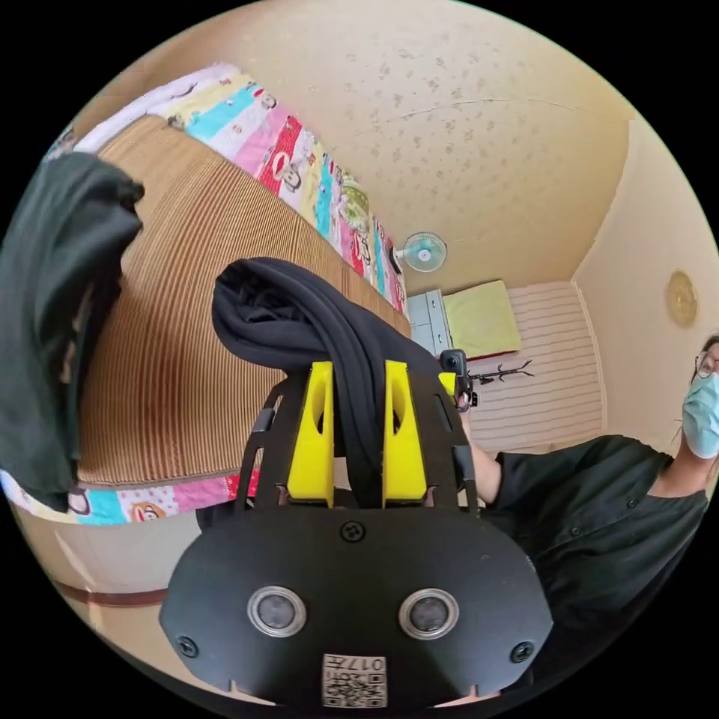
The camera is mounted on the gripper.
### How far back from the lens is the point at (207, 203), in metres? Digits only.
0.39

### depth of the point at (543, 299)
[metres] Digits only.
2.74

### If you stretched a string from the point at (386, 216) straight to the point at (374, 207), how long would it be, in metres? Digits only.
0.18

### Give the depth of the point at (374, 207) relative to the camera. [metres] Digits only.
1.62

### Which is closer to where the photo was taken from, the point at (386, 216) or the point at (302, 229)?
point at (302, 229)

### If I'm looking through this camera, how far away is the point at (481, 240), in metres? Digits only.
2.01

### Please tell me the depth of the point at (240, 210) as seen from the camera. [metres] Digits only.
0.50

